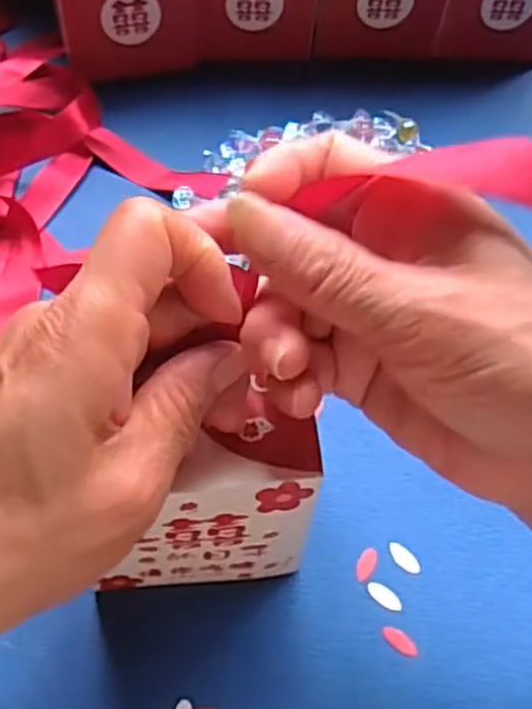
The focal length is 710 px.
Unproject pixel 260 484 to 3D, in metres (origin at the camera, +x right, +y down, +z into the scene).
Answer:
(-0.002, 0.039, 0.217)

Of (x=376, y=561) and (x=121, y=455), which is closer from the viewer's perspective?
(x=121, y=455)

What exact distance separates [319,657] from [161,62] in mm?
361

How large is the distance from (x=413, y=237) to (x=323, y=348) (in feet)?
0.144

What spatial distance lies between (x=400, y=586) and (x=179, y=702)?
0.302 feet

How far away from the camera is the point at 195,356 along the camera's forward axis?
0.654ft

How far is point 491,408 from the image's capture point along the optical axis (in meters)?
0.171

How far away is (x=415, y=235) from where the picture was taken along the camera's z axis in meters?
0.187

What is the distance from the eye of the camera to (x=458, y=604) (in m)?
0.281

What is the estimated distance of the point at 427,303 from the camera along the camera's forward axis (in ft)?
0.547

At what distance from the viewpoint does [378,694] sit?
0.261 meters

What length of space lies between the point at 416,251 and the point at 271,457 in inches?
3.13

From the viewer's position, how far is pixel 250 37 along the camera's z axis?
452mm

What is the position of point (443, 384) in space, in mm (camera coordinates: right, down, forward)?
(42, 7, 170)

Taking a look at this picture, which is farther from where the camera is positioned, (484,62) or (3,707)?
(484,62)

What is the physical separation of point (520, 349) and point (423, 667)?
0.152 m

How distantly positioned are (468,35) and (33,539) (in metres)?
0.442

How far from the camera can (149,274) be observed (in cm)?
17.6

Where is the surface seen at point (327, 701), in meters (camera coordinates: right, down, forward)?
(0.021, 0.120, 0.258)

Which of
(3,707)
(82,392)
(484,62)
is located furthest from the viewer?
(484,62)

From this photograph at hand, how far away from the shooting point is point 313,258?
177 millimetres

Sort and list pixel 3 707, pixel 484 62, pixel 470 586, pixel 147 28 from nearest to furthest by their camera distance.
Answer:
pixel 3 707 < pixel 470 586 < pixel 147 28 < pixel 484 62

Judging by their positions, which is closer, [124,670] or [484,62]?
[124,670]
